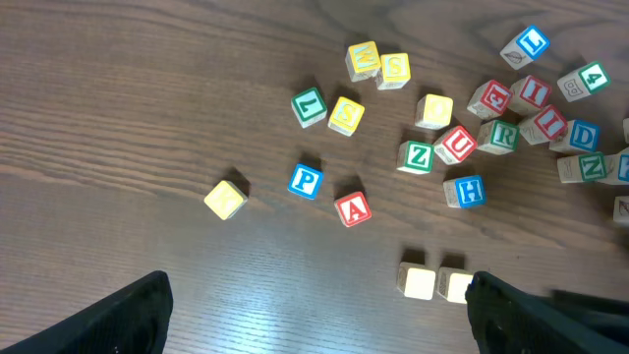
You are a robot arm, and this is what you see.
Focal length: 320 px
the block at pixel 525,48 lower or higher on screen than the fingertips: Higher.
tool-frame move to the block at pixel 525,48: 23.3 centimetres to the right / 4.6 centimetres up / 31.0 centimetres forward.
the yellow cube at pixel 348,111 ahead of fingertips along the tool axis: 26.7 centimetres.
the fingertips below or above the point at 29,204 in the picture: Below.
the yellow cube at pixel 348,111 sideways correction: 3.4 centimetres to the right.
